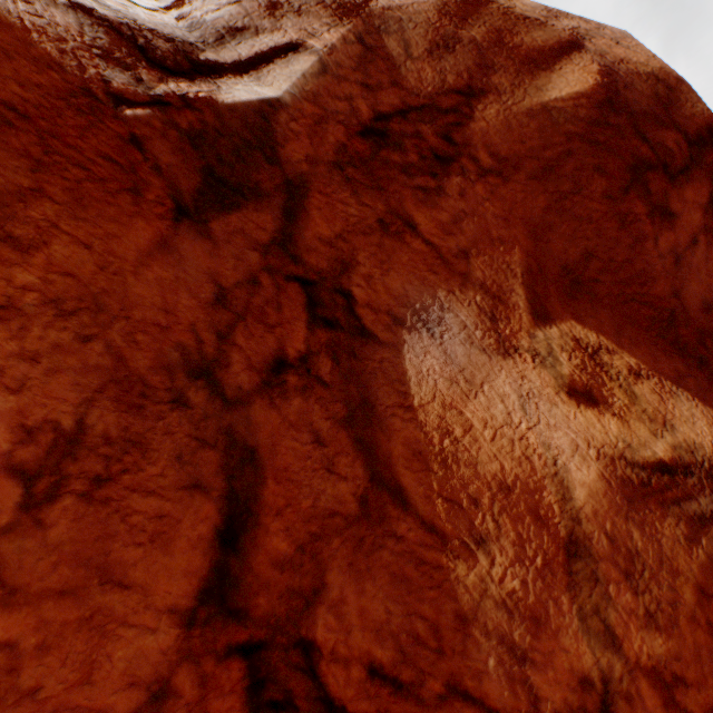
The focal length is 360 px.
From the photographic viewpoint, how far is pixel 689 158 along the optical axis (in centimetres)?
423

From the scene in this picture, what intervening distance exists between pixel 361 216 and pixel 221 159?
1268mm

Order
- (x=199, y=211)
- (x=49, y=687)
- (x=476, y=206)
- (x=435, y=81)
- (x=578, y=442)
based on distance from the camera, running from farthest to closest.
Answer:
(x=435, y=81) > (x=476, y=206) > (x=578, y=442) > (x=199, y=211) > (x=49, y=687)

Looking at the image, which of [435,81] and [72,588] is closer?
[72,588]

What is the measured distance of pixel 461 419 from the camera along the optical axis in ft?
9.16

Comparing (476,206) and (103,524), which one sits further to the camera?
(476,206)

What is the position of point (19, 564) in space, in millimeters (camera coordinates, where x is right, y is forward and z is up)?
(-1494, 1580, -921)

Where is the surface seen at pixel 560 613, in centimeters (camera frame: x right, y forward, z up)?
(135, 236, -170)

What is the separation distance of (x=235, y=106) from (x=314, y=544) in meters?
3.57

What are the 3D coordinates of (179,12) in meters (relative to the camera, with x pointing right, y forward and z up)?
(-2.12, 4.28, 4.13)

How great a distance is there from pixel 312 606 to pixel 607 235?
4.52m

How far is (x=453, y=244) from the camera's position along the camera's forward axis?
352 centimetres

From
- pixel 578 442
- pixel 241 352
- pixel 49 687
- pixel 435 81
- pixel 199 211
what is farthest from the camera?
pixel 435 81

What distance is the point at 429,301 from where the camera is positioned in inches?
126

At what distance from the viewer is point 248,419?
2221mm

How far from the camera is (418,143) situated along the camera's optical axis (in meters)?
3.79

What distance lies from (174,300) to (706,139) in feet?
20.6

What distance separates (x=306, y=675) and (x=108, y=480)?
5.40ft

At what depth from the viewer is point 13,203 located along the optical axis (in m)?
1.99

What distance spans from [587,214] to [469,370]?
247 centimetres

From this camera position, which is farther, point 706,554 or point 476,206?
point 476,206

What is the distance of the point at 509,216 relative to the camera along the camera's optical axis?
3.77 m

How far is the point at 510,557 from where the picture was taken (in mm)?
2430
